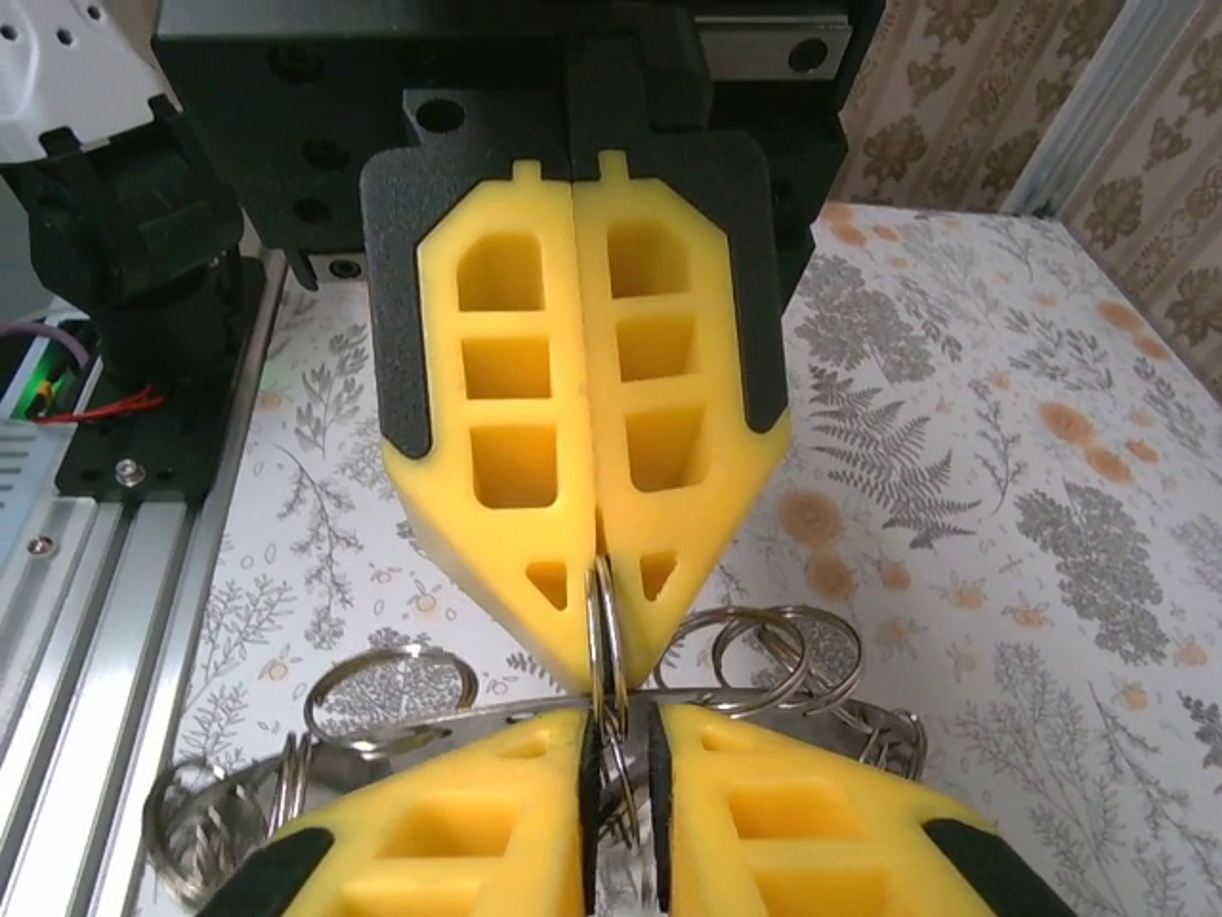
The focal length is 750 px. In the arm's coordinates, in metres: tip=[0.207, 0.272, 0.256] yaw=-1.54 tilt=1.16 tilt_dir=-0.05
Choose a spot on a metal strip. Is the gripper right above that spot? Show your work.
Metal strip: at (117, 889)
Going straight down, the gripper lands: below the image
Offset right in the image ≈ -0.146 m
Offset up in the image ≈ 0.029 m
Image right, in the arm's axes = (cos(yaw), sin(yaw)) = (cos(-1.54), sin(-1.54)) = (0.031, -1.000)
Image up, in the arm's axes = (-sin(yaw), cos(yaw)) = (1.000, 0.031)
Move = offset right × image right + offset up × image up = -0.146 × (0.031, -1.000) + 0.029 × (1.000, 0.031) = (0.024, 0.147) m
New position = tip + move = (0.207, 0.272) + (0.024, 0.147) = (0.231, 0.419) m
Distance to move = √(0.024² + 0.147²) = 0.149 m
Lined up (within 0.02 m)? 0.149 ≥ 0.02, so no
